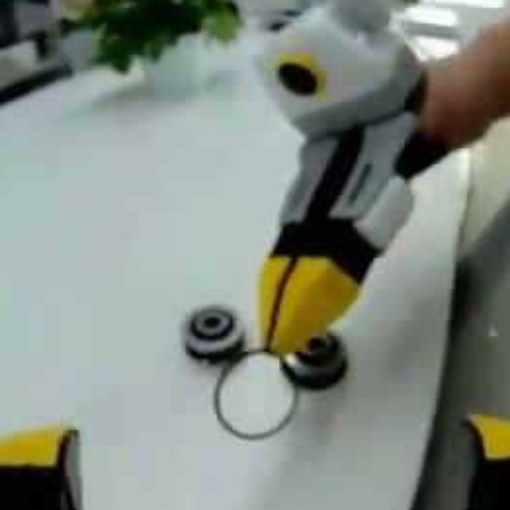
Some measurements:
the small metal wheel at 215,335 aperture needed	1.6 inches
viewer distance to the small metal wheel at 215,335	10.2 inches
